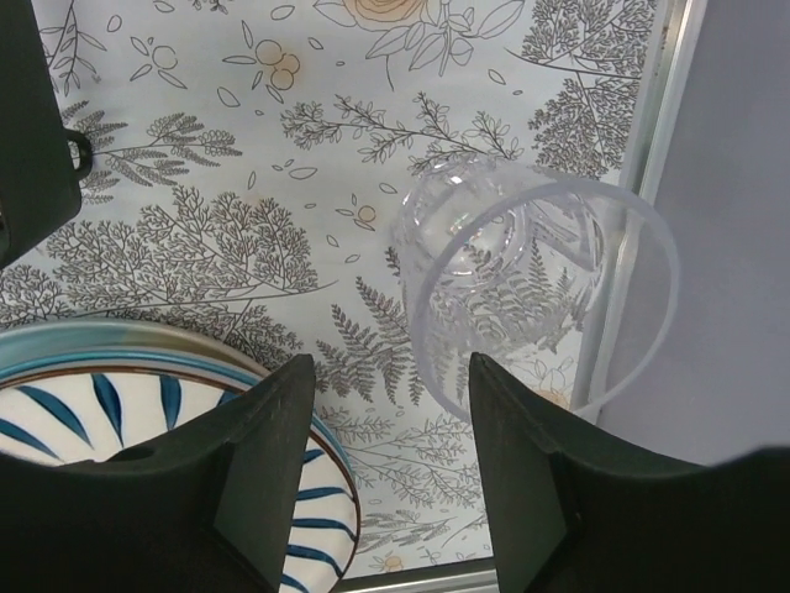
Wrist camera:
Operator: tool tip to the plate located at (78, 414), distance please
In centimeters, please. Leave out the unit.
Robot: 14.2
